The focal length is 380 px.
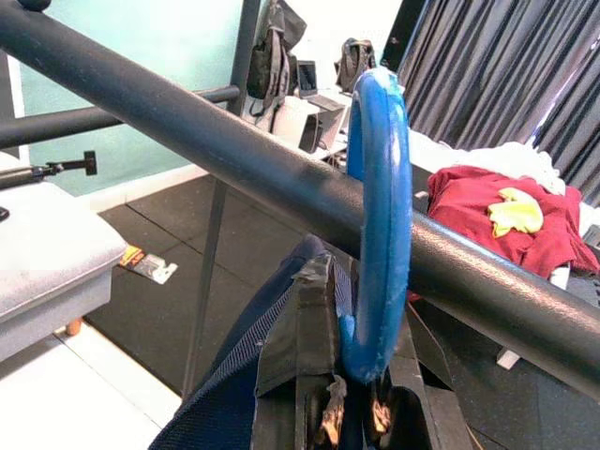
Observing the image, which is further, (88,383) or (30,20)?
(88,383)

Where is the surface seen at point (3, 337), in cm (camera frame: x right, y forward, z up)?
(-58.2, 74.0, -22.9)

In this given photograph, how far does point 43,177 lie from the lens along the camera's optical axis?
93.6 centimetres

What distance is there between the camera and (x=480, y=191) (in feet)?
4.404

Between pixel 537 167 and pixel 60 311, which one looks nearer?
pixel 60 311

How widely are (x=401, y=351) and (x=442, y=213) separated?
4.063 ft

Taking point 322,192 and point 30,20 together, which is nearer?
point 322,192

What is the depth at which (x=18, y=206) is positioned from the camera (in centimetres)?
85.0

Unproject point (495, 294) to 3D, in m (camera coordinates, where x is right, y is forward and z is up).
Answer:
(0.049, 0.094, -0.019)

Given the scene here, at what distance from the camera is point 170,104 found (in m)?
0.119

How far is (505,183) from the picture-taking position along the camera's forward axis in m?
1.428

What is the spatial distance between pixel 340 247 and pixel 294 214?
0.72 inches

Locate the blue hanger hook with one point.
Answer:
(379, 216)

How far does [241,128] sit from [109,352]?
108.6cm

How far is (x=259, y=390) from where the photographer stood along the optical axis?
0.218 ft

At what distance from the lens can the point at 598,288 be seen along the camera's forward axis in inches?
46.60

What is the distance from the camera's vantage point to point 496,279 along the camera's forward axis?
94 millimetres

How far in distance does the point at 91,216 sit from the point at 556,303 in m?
0.994
